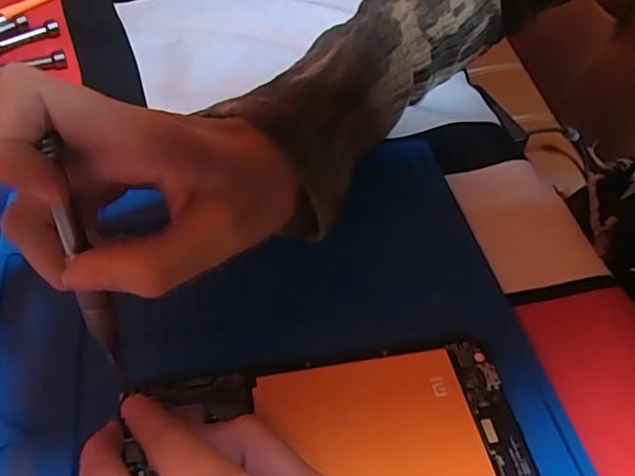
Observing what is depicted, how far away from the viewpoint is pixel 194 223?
6.76 inches

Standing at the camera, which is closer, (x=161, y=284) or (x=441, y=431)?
(x=161, y=284)

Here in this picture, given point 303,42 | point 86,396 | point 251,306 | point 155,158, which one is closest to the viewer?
point 155,158

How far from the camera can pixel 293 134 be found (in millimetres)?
220

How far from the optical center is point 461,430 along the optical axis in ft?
0.708

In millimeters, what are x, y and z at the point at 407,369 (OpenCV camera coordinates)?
(35, 52, 227)

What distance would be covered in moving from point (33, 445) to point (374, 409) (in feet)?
0.423

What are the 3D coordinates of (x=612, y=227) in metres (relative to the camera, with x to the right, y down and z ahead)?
(0.222, -0.010, 0.437)

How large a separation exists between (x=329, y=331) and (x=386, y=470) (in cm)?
5.9

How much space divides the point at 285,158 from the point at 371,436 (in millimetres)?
110

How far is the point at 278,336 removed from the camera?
9.37 inches

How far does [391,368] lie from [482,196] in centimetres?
11.8

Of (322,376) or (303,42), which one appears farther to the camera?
(303,42)

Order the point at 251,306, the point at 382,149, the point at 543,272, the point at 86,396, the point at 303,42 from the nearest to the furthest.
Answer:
the point at 86,396
the point at 251,306
the point at 543,272
the point at 382,149
the point at 303,42

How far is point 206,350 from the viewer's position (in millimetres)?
230

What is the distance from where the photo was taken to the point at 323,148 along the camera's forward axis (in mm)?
231

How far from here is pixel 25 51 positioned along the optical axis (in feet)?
1.116

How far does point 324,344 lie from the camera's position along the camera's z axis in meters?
0.239

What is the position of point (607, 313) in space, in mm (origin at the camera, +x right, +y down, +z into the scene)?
(128, 33, 261)

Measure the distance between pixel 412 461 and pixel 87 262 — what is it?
0.443ft

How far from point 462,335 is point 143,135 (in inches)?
6.26

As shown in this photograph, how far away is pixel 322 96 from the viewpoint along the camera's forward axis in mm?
236

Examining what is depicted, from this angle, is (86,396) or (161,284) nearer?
(161,284)
